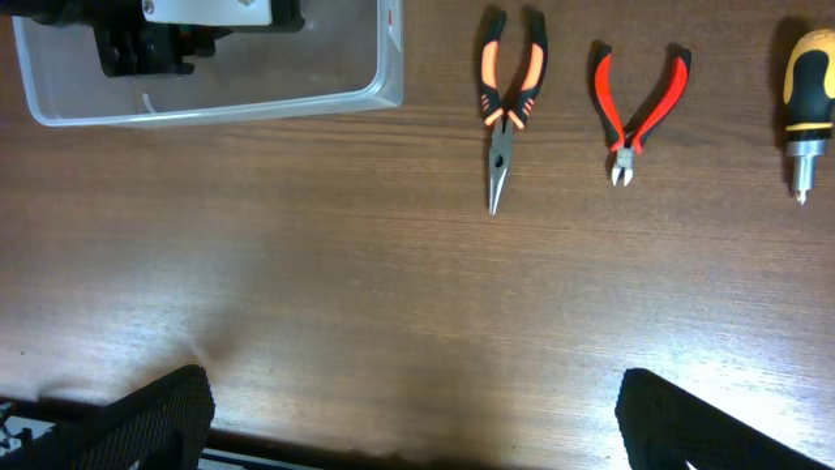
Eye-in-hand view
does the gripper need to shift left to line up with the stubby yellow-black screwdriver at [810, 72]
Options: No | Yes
No
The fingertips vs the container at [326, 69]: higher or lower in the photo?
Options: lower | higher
lower
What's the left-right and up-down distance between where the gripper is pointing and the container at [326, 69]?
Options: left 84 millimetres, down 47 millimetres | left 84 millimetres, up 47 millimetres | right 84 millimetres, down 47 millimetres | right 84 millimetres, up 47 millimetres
left 84 millimetres, up 47 millimetres
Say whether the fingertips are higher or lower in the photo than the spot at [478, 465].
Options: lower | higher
higher
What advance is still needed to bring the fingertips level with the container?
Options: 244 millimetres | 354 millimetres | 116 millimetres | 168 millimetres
354 millimetres
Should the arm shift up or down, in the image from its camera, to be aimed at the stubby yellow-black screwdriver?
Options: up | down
up
